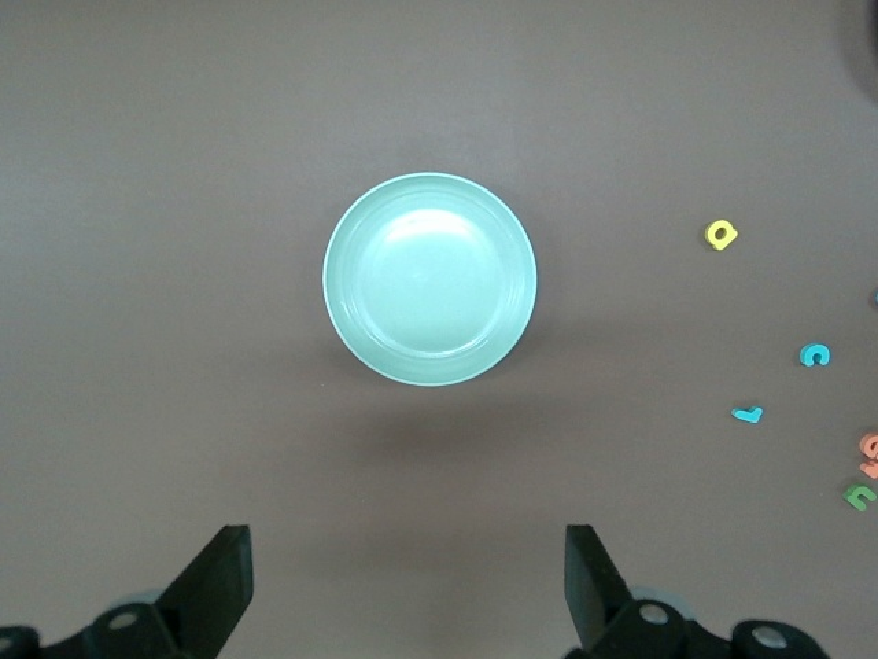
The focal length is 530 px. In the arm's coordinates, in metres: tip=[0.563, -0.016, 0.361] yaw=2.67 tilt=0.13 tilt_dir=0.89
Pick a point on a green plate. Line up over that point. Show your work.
Green plate: at (431, 267)
Spot straight below the gripper: (442, 321)
Gap right in the picture: about -0.010 m
Gap up in the picture: about 0.052 m
Picture right, in the arm's axes = (cos(yaw), sin(yaw)) = (cos(2.67), sin(2.67)) = (-0.891, 0.454)
Picture up, in the arm's axes = (-sin(yaw), cos(yaw)) = (-0.454, -0.891)
Move = gap right * picture right + gap up * picture up = -0.010 * (-0.891, 0.454) + 0.052 * (-0.454, -0.891) = (-0.015, -0.051) m
Goal = tip + move = (0.563, -0.016) + (-0.015, -0.051) = (0.548, -0.067) m
Length of the move = sqrt((-0.015)^2 + (-0.051)^2) = 0.053 m
Lined up already (within 0.02 m)? 0.053 >= 0.02, so no
